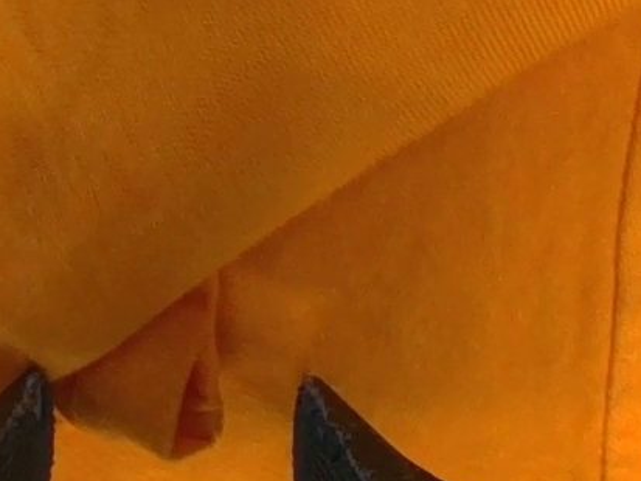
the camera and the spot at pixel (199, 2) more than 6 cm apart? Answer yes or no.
Yes.

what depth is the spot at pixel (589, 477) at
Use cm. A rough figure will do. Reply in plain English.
From the viewpoint of this photo, the spot at pixel (589, 477) is 15 cm away.

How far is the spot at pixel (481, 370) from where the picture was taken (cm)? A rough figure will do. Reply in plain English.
The spot at pixel (481, 370) has a depth from the camera of 14 cm.

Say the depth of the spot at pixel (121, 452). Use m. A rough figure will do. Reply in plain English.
The spot at pixel (121, 452) lies at roughly 0.16 m from the camera.

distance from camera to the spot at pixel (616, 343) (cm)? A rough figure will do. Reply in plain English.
The depth of the spot at pixel (616, 343) is 14 cm.

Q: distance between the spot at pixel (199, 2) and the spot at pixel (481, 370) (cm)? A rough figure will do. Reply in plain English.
The actual distance between the spot at pixel (199, 2) and the spot at pixel (481, 370) is close to 6 cm.

